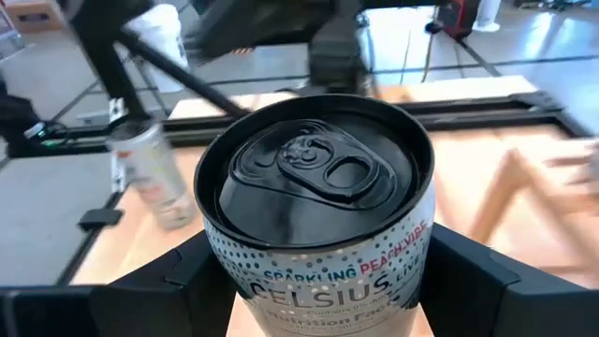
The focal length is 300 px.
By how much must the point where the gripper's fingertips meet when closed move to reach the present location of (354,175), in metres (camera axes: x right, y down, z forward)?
(0.003, -0.017, -0.035)

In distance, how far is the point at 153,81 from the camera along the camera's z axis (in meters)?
2.69

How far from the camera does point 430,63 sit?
103.73 inches

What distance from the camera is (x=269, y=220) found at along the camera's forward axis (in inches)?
2.73

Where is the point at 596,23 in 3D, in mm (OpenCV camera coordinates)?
(2941, -1437, 2954)

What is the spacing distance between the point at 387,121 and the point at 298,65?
9.306 ft

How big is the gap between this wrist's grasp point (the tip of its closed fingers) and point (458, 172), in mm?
416

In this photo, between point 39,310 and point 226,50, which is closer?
point 39,310

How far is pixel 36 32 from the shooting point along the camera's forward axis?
4.04 meters

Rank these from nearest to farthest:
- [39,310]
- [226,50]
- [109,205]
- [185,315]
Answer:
[39,310], [185,315], [226,50], [109,205]

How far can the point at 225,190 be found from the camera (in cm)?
7.8

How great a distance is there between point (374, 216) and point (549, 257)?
397 millimetres

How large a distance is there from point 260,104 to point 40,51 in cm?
450.5

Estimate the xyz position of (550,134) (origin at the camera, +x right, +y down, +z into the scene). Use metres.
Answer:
(0.424, -0.060, 0.500)

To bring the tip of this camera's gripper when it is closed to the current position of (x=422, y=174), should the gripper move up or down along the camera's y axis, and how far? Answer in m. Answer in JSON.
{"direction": "up", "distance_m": 0.017}

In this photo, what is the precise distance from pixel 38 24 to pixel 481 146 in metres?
5.44

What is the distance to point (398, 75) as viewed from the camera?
8.148 ft

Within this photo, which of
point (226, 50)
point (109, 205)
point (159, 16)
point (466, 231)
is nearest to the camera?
point (226, 50)

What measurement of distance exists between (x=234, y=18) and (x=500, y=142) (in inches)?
19.85

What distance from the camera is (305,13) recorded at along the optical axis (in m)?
0.19

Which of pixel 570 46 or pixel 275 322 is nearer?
pixel 275 322

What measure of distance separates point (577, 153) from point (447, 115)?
0.34 meters

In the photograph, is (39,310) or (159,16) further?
(159,16)

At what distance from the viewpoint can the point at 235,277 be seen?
0.07 metres

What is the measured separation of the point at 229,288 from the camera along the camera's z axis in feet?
0.28

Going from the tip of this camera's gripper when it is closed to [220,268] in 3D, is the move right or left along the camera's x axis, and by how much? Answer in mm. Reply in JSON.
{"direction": "left", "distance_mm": 30}

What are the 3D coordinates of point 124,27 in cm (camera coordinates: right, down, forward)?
(-24.8, -20.4, 42.8)
